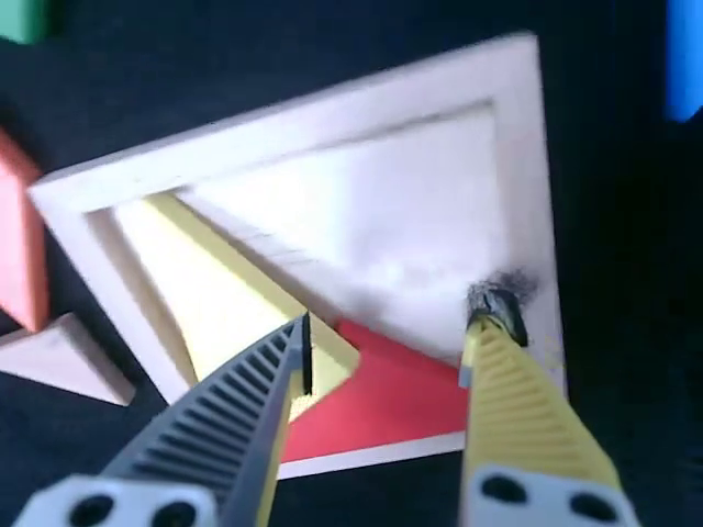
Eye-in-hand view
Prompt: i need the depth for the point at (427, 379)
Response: Approximately 15.0 centimetres.

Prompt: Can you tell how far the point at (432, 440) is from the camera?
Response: 16.4 centimetres from the camera.

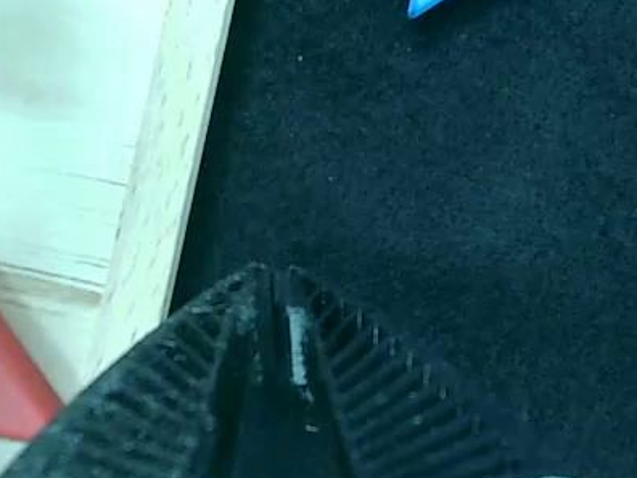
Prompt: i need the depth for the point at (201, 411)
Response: Approximately 9.7 centimetres.

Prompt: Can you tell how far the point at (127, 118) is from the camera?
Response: 13.5 centimetres from the camera.

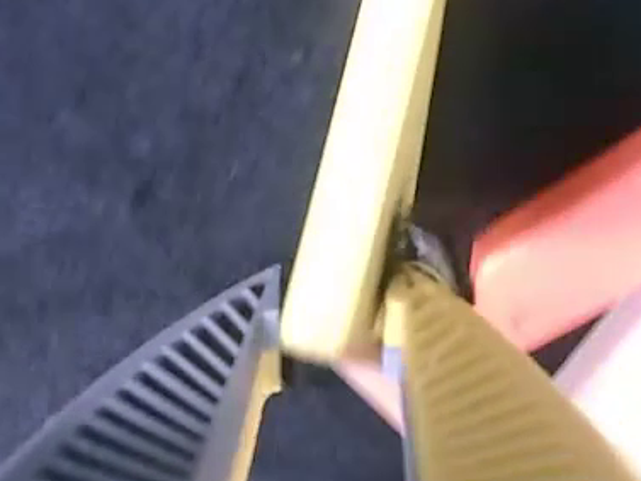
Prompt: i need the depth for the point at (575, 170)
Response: Approximately 13.0 centimetres.

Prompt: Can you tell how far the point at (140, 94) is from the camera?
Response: 12.4 centimetres from the camera.

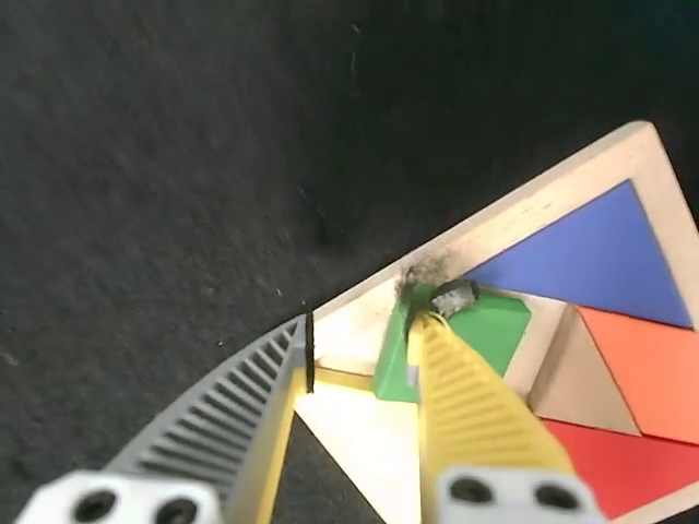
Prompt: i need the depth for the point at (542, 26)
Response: Approximately 11.4 centimetres.

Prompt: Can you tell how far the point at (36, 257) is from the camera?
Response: 13.8 centimetres from the camera.

